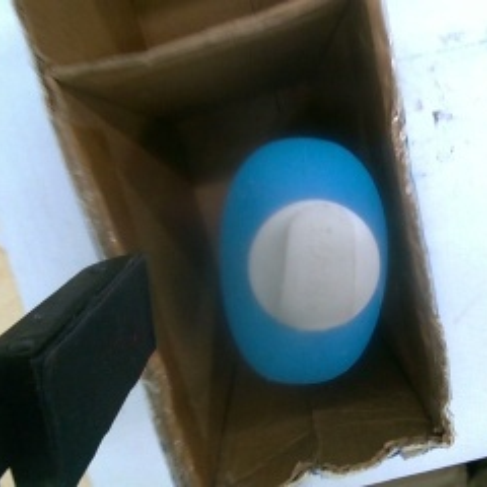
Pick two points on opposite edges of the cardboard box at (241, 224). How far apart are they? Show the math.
Real span ≈ 9.9 cm
Edges: (105, 250), (411, 193)
Span in pixels = √((411 − 105)² + (250 − 193)²) = 311 px
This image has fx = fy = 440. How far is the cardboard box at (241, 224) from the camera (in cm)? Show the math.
Distance from the camera = focal length × real span ÷ span in pixels = 440 × 9.9 ÷ 311 = 14.0 cm
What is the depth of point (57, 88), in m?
0.13
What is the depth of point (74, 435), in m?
0.07
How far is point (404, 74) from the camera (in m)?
0.29
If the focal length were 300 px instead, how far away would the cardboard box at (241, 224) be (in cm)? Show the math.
Distance from the camera = focal length × real span ÷ span in pixels = 300 × 9.9 ÷ 311 = 9.5 cm
